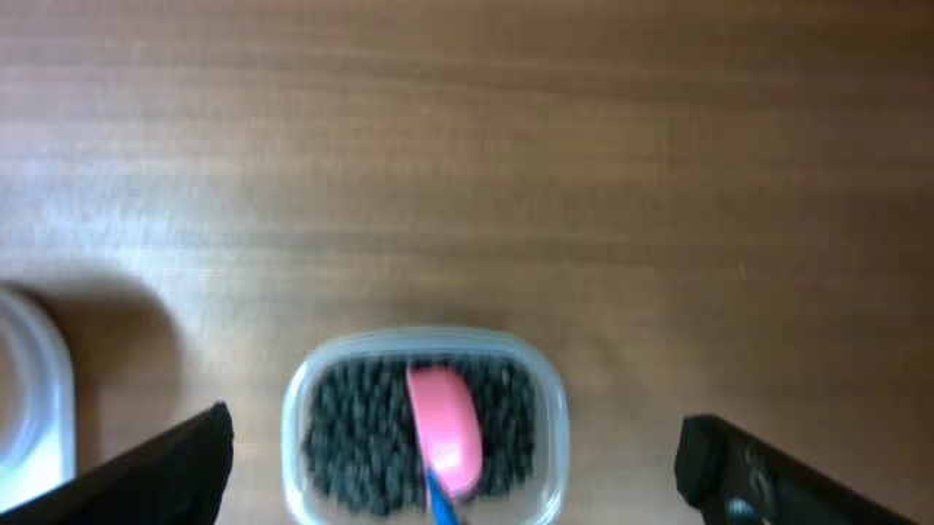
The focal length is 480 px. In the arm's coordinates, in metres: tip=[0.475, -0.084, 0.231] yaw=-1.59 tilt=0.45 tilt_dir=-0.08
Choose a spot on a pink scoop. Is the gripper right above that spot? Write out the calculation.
Pink scoop: pixel (442, 401)
Going straight down, the gripper lands at: (453, 328)
Gap right in the picture ≈ -0.005 m
Gap up in the picture ≈ -0.041 m
Picture right, in the arm's axes = (cos(yaw), sin(yaw)) = (cos(-1.59), sin(-1.59)) = (-0.019, -1.000)
Picture up, in the arm's axes = (-sin(yaw), cos(yaw)) = (1.000, -0.019)
Move = gap right × picture right + gap up × picture up = -0.005 × (-0.019, -1.000) + (-0.041) × (1.000, -0.019) = (-0.041, 0.006) m
New position = tip + move = (0.475, -0.084) + (-0.041, 0.006) = (0.434, -0.078) m
Distance to move = √((-0.041)² + 0.006²) = 0.041 m
Lined up (within 0.02 m)? 0.041 ≥ 0.02, so no
